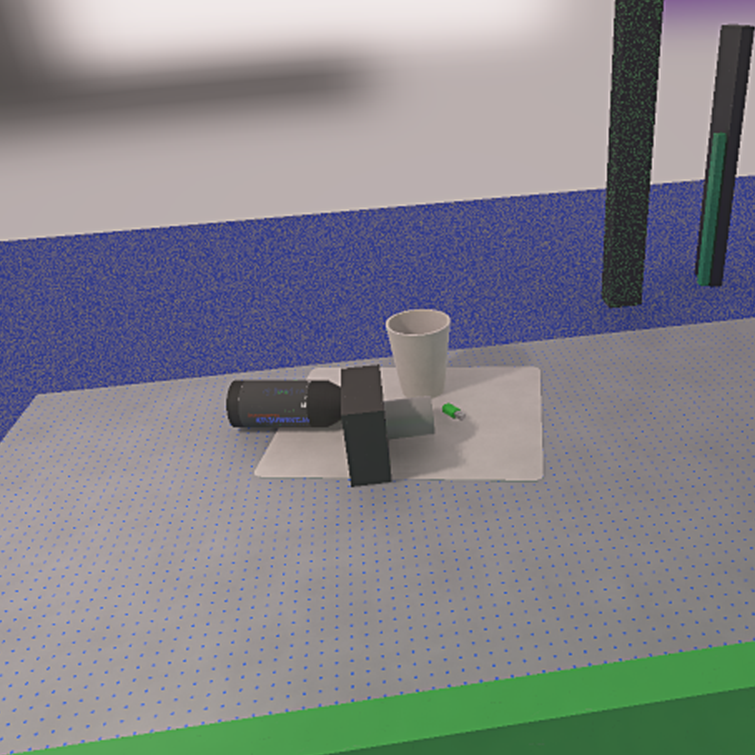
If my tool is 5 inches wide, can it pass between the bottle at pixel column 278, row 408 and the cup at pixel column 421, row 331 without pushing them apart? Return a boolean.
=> false
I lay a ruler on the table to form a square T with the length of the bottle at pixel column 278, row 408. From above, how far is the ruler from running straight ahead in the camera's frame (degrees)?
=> about 10°
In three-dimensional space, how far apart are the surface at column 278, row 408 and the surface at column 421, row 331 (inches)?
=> about 9 inches
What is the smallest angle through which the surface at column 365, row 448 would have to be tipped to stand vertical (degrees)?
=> about 0°
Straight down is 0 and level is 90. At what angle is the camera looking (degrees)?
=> about 62°
